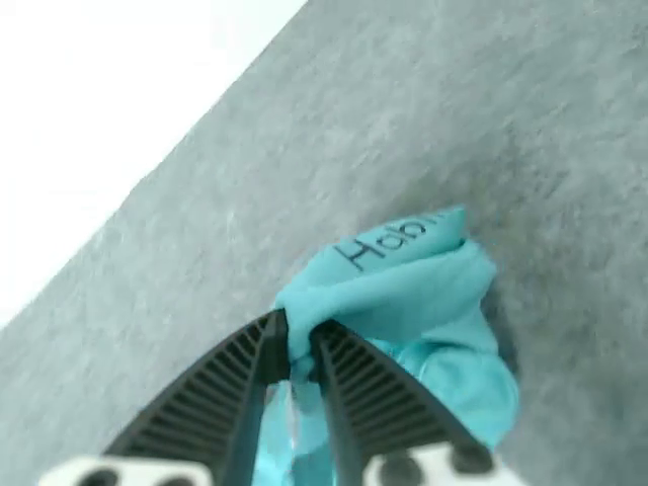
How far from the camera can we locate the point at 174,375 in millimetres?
400

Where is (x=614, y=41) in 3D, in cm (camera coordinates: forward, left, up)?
(30.8, -19.7, 13.7)

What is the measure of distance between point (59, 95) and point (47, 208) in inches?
4.87

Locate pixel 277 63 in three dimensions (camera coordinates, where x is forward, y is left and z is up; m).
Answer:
(0.440, 0.043, 0.174)

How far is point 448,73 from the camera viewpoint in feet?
1.17

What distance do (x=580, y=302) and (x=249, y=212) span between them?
26.5 cm

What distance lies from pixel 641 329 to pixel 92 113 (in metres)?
0.45

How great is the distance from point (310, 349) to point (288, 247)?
0.26 metres

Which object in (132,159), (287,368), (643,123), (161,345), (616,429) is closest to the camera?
(287,368)

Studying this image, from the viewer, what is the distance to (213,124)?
18.01 inches

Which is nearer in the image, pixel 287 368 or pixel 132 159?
pixel 287 368

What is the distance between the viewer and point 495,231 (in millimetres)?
311

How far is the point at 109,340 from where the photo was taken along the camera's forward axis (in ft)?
1.46

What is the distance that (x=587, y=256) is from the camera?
0.28m

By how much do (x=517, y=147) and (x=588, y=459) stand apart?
0.654 ft

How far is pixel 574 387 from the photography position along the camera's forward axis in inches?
10.68

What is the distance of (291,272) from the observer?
0.37 meters

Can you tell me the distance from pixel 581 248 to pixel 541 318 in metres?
0.05

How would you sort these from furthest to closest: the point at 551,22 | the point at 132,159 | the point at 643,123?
the point at 132,159 > the point at 551,22 > the point at 643,123

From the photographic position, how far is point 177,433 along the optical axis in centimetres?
8.4

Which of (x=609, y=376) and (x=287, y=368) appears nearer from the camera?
(x=287, y=368)

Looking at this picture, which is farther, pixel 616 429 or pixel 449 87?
pixel 449 87

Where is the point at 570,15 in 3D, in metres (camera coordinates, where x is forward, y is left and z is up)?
(0.326, -0.177, 0.163)
